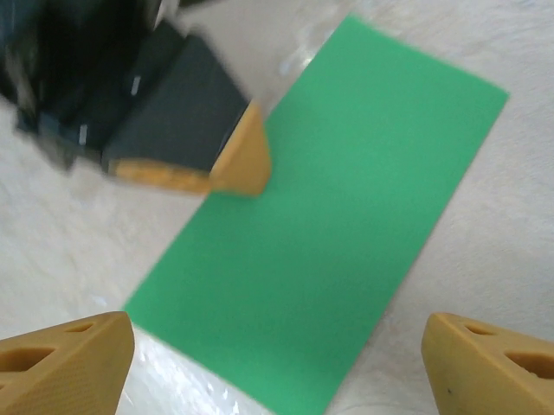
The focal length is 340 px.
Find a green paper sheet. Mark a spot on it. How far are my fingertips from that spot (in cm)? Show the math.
Where the fingertips would meet: at (277, 328), depth: about 9.4 cm
Green paper sheet: at (272, 290), depth: about 17.0 cm
Ahead = object depth - fingertip depth = 17.0 - 9.4 = 7.6 cm
Right of the fingertips: about -0.2 cm
Down from the fingertips: about 0.8 cm
Straight-line distance = sqrt(ahead^2 + right^2 + down^2) = sqrt(7.6^2 + (-0.2)^2 + 0.8^2) = 7.6 cm
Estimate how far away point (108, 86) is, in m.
0.117
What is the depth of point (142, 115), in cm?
11.6
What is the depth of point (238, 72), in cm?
23.8
